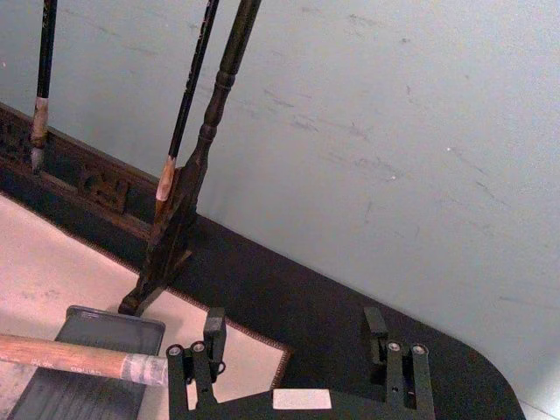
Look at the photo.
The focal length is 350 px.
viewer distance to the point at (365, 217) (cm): 42.1
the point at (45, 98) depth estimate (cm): 27.4
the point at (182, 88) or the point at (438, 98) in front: point at (438, 98)
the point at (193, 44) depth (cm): 40.4
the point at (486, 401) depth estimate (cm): 35.1
